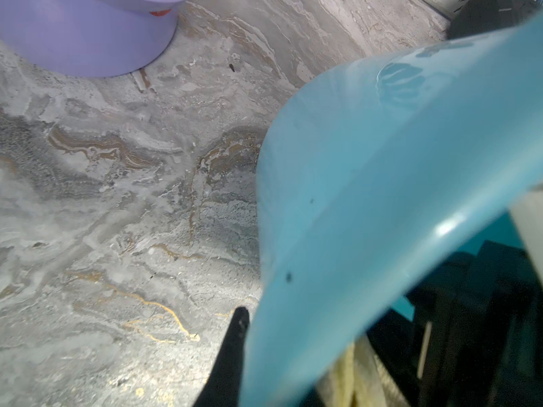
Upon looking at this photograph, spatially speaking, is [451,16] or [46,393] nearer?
[46,393]

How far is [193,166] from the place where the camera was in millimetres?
211

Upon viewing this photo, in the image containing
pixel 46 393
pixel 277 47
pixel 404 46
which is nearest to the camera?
pixel 46 393

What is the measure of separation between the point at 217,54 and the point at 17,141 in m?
0.187

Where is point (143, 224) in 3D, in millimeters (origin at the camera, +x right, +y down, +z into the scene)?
(-109, 17, 190)

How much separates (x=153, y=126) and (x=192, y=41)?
0.318 feet

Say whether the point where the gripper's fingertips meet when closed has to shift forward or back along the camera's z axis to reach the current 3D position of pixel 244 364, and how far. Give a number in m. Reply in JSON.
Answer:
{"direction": "back", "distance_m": 0.028}

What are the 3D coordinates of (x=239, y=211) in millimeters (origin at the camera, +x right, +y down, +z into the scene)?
(-31, 6, 221)

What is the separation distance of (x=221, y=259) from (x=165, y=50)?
19.9 centimetres

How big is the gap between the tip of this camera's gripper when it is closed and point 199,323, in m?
0.124

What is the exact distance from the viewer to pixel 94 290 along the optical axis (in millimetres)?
172

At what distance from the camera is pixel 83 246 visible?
173 mm

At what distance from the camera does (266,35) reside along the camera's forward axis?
10.28 inches

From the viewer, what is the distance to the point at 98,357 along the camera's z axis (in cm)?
16.8

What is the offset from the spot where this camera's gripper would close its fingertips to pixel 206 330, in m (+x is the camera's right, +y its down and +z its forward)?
(-0.051, 0.055, 0.100)

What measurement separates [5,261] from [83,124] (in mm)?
110

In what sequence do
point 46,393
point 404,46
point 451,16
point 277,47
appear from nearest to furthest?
point 46,393 → point 277,47 → point 404,46 → point 451,16

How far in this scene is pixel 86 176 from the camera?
179mm

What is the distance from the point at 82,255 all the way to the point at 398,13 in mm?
506

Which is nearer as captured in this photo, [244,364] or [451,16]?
[244,364]

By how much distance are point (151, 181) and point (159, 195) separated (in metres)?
0.013

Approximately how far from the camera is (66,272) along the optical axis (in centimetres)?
16.7

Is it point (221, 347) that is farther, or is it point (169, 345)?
point (169, 345)

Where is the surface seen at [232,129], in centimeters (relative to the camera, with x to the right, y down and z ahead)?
(-4.1, -7.2, 23.1)

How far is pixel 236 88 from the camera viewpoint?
23.8 cm

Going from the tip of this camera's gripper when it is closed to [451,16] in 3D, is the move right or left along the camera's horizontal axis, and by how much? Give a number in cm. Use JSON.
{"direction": "right", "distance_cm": 31.9}

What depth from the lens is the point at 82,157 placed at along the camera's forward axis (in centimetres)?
18.0
